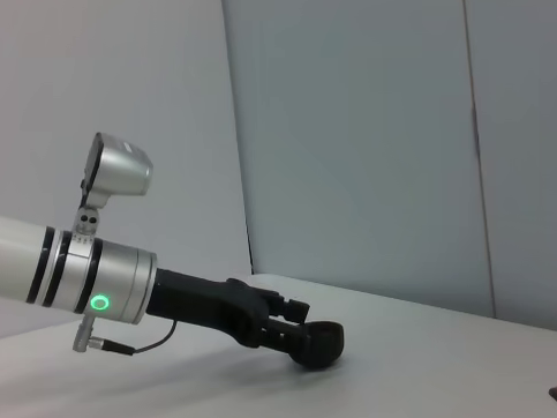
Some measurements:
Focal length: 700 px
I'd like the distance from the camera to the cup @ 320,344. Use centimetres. About 58 centimetres.
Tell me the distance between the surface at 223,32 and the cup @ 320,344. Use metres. 0.51 metres or so.
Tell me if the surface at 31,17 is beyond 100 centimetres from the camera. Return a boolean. False
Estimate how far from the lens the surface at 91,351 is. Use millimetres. That's 704 millimetres.
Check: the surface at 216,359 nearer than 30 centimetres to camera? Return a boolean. False
